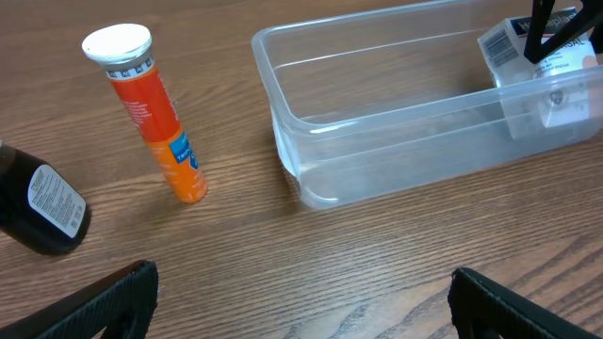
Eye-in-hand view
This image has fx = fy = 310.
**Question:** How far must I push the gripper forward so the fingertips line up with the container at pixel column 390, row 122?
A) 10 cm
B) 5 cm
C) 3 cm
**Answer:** A

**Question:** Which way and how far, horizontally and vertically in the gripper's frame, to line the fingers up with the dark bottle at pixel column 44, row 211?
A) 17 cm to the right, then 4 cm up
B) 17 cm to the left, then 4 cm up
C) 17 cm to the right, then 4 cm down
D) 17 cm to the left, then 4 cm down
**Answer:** D

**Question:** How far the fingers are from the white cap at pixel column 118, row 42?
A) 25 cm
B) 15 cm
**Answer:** B

